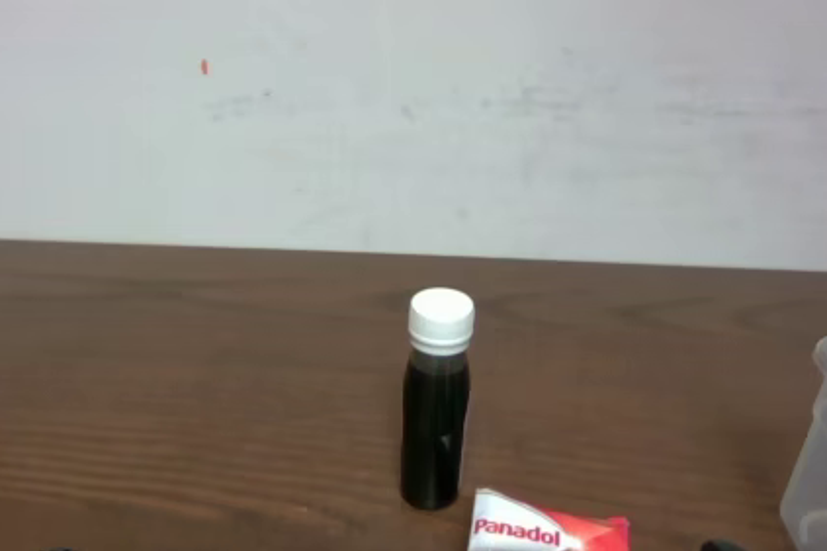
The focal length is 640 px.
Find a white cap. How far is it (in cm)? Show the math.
Position in the image: (440, 309)
Opposite edges: (441, 288), (441, 354)
Apparent size = 354 - 288 = 66 px
Actual size ~ 3.2 cm
Depth = focal length * actual size / apparent size = 640 * 3.2 / 66 = 31.0 cm
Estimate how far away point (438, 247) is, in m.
0.608
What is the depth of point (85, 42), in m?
0.541
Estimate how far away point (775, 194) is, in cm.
55.1
